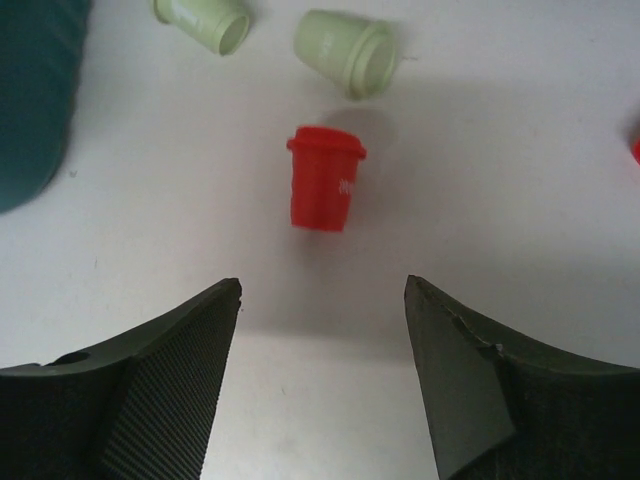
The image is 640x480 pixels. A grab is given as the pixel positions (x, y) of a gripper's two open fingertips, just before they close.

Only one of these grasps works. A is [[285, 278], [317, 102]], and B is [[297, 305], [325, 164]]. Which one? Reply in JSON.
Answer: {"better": "A", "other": "finger_hits_object"}

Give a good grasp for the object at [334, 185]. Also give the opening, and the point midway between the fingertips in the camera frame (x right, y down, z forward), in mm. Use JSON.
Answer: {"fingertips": [[267, 198], [390, 180]], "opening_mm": 59, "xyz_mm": [3, -25, 185]}

